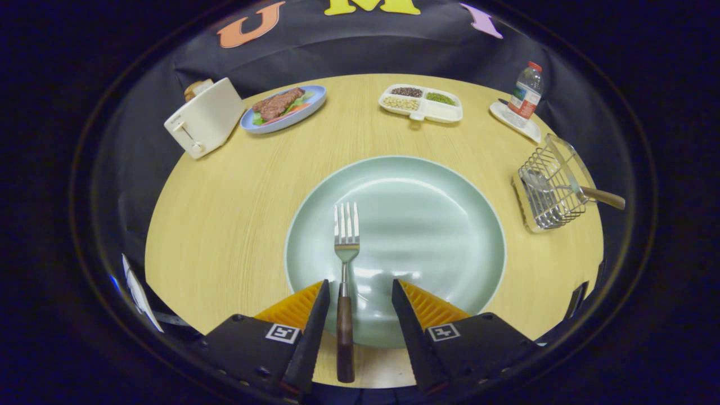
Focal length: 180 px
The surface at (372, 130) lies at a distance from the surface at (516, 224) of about 26.3 centimetres.
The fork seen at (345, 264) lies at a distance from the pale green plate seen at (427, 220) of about 9.2 centimetres.
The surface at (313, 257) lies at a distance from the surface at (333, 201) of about 6.7 centimetres.
